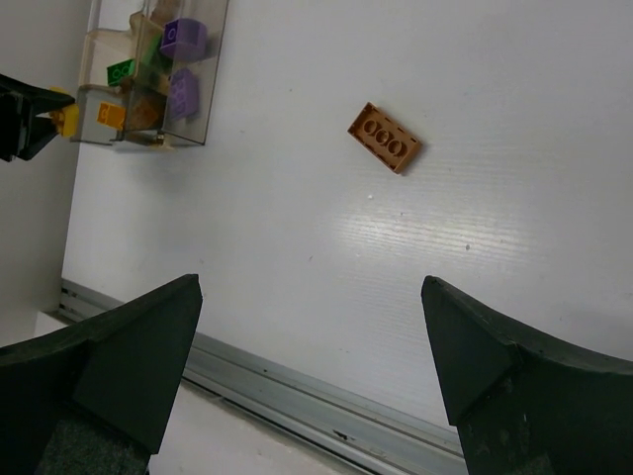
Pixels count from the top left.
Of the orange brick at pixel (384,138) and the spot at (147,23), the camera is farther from the spot at (147,23).
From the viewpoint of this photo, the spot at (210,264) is 457 mm away.
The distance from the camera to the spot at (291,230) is 388 mm.
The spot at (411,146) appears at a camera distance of 309 mm.
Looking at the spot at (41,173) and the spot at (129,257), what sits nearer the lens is the spot at (129,257).
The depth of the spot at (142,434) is 103 mm.
